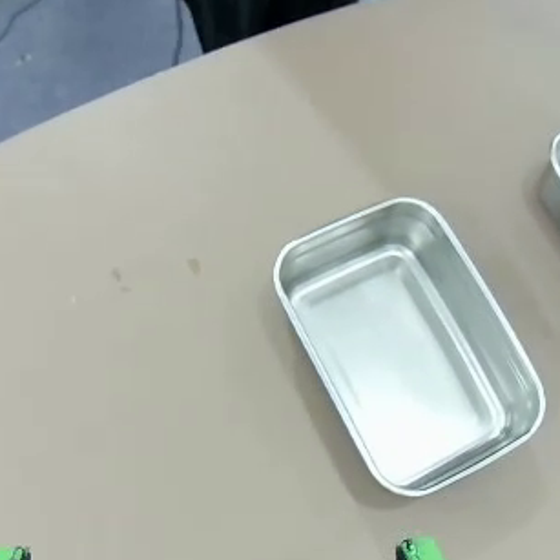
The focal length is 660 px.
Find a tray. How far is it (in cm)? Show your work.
Position in the image: (418, 358)
Opposite edges: (345, 219), (477, 468)
Size in pixels = sqrt((477 - 345)^2 + (468 - 219)^2) = 282 px
Actual size ≈ 18.9 cm
Distance from the camera = focal length * actual size / size in pixels = 660 * 18.9 / 282 = 44.2 cm
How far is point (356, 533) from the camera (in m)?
0.427
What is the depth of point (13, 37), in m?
1.713
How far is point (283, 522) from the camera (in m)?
0.434
